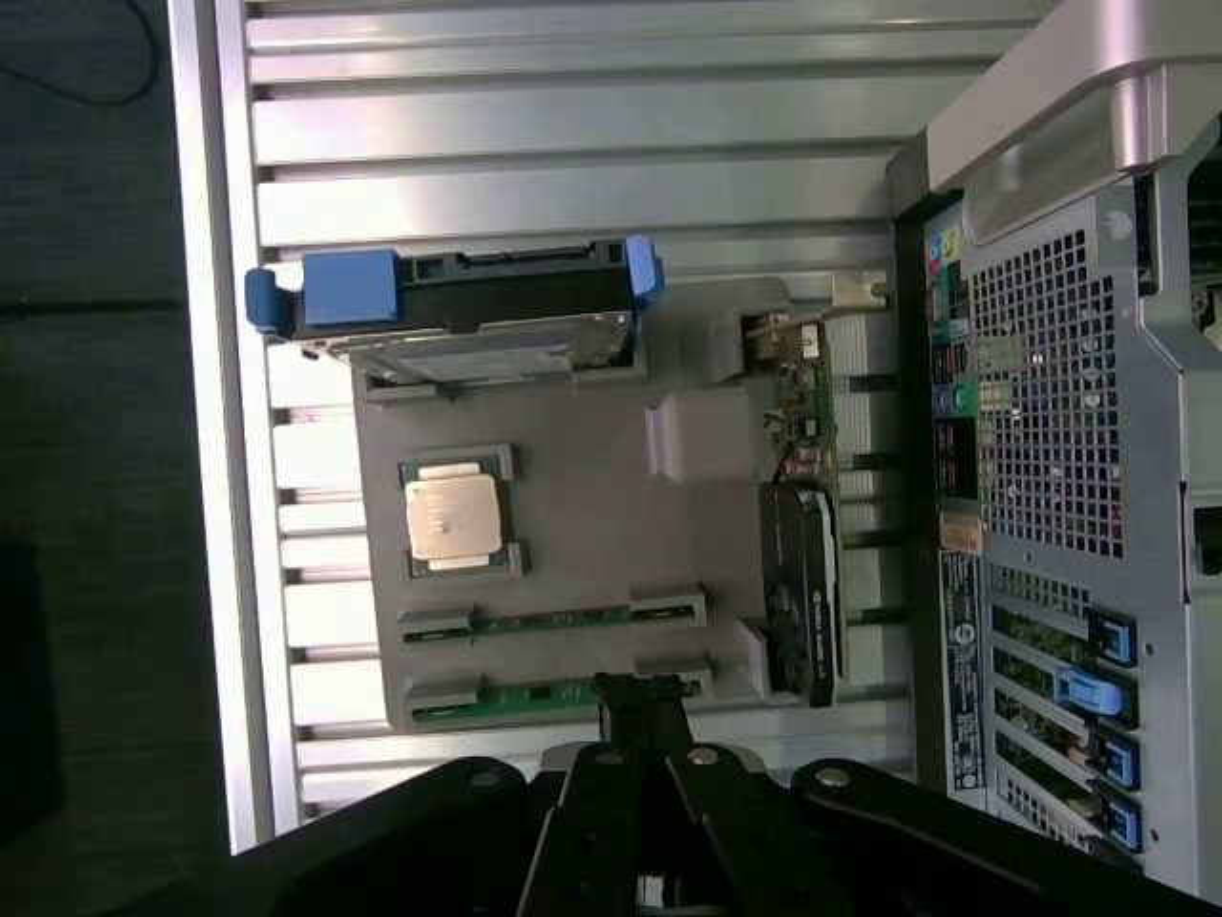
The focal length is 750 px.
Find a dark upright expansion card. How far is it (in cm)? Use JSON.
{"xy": [799, 574], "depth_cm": 30.7}
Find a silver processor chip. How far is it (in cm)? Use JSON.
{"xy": [455, 518], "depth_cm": 35.4}
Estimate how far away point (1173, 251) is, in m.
0.229
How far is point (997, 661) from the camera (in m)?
0.360
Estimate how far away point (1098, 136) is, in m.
0.235
